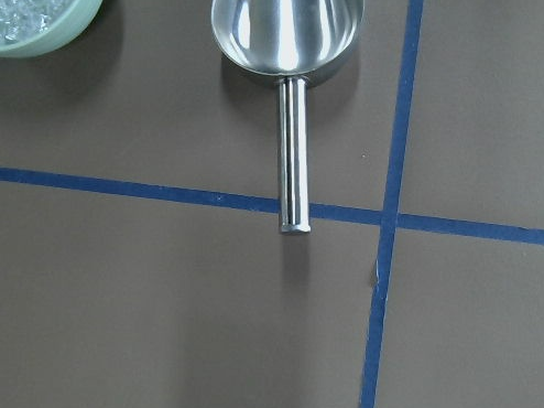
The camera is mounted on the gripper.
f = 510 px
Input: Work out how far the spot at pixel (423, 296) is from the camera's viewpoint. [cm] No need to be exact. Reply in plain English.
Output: The spot at pixel (423, 296) sits 33 cm from the camera.
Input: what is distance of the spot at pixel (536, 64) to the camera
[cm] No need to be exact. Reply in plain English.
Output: The estimated depth of the spot at pixel (536, 64) from the camera is 34 cm.
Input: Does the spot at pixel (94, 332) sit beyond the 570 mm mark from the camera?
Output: no
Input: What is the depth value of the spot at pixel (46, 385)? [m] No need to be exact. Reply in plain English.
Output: The depth of the spot at pixel (46, 385) is 0.36 m.
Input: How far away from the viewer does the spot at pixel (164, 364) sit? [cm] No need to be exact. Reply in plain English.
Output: The spot at pixel (164, 364) is at a depth of 35 cm.
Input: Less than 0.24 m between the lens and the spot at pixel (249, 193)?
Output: no
